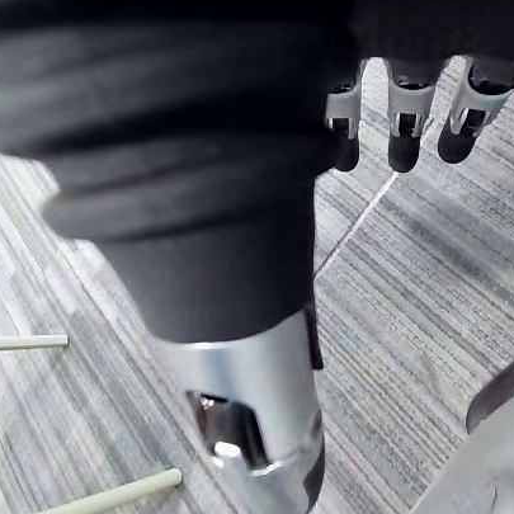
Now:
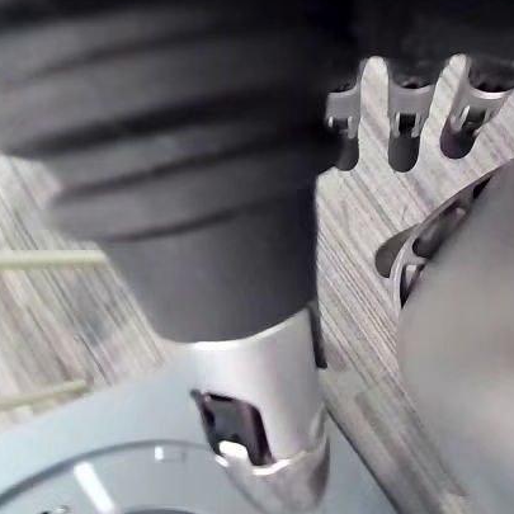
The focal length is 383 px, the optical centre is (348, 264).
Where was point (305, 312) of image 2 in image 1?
on the gripper
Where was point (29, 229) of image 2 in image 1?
[19, 455]
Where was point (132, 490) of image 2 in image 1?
out of view
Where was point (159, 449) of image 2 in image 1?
out of view
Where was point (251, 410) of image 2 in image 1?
on the gripper
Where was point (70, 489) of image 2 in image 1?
out of view
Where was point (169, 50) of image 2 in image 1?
on the gripper
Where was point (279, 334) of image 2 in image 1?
on the gripper
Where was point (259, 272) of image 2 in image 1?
on the gripper
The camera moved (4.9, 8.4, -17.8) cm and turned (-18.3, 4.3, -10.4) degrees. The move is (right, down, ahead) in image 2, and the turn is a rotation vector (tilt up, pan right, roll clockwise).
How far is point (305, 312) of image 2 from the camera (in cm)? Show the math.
In image 1: it moves with the camera, so can't triangulate
Estimated depth ≈ 6.6 cm
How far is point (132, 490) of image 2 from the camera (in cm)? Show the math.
In image 1: out of view, so can't triangulate
Estimated depth ≈ 34.8 cm
